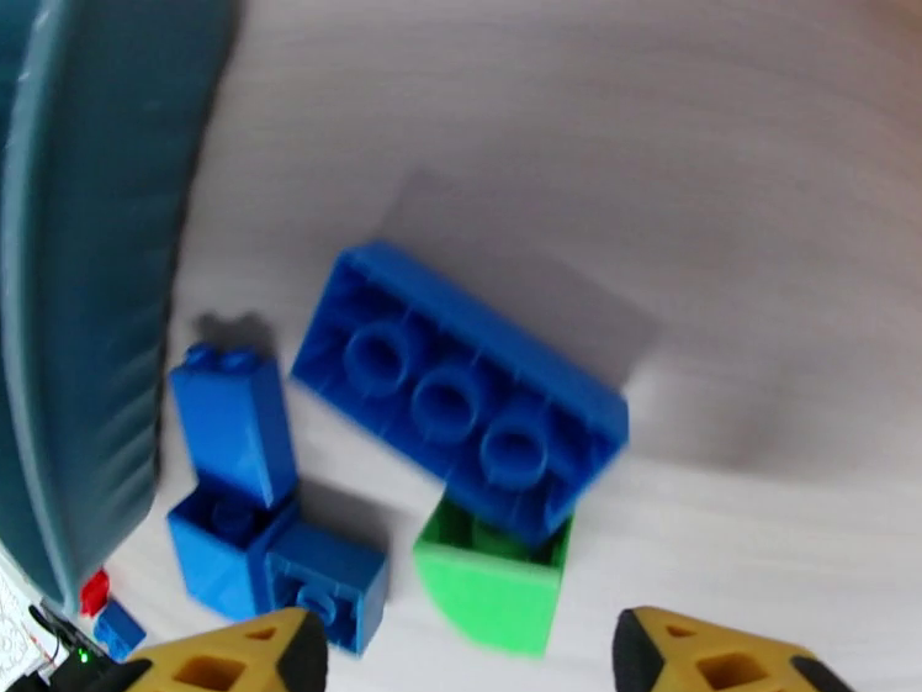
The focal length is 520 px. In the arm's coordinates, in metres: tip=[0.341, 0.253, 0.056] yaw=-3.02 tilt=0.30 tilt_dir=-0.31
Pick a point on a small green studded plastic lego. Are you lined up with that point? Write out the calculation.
Small green studded plastic lego: pixel (494, 593)
Where the gripper would land: (504, 601)
Error right in the image ~ -0.002 m
Error up in the image ~ 0.002 m
Image right, in the arm's axes = (cos(yaw), sin(yaw)) = (cos(-3.02), sin(-3.02)) = (-0.993, -0.121)
Image up, in the arm's axes = (-sin(yaw), cos(yaw)) = (0.121, -0.993)
Move = error right * image right + error up * image up = -0.002 * (-0.993, -0.121) + 0.002 * (0.121, -0.993) = (0.002, -0.002) m
New position = tip + move = (0.341, 0.253) + (0.002, -0.002) = (0.343, 0.251) m
Distance to move = sqrt(0.002**2 + (-0.002)**2) = 0.003 m
Lined up (within 0.02 m)? 0.003 < 0.02, so yes
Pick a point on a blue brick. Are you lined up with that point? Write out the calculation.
Blue brick: pixel (457, 387)
Where the gripper would land: (504, 601)
Error right in the image ~ -0.012 m
Error up in the image ~ 0.042 m
Image right, in the arm's axes = (cos(yaw), sin(yaw)) = (cos(-3.02), sin(-3.02)) = (-0.993, -0.121)
Image up, in the arm's axes = (-sin(yaw), cos(yaw)) = (0.121, -0.993)
Move = error right * image right + error up * image up = -0.012 * (-0.993, -0.121) + 0.042 * (0.121, -0.993) = (0.017, -0.040) m
New position = tip + move = (0.341, 0.253) + (0.017, -0.040) = (0.358, 0.213) m
Distance to move = sqrt(0.017**2 + (-0.040)**2) = 0.043 m
Lined up (within 0.02 m)? 0.043 >= 0.02, so no
